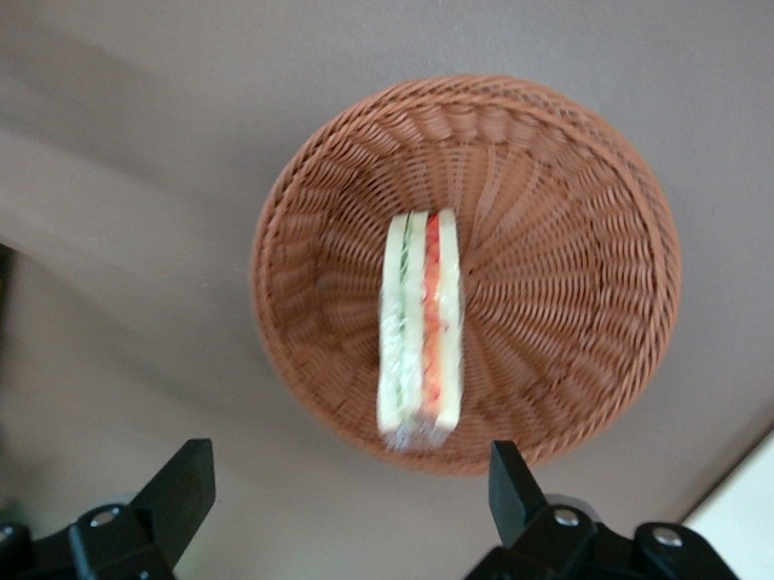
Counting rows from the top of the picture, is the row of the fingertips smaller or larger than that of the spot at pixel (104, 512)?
smaller
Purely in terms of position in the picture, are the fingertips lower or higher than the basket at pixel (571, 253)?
lower
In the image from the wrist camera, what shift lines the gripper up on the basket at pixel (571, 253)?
14.6 cm to the right, 5.3 cm up
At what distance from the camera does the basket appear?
around 34.4 cm
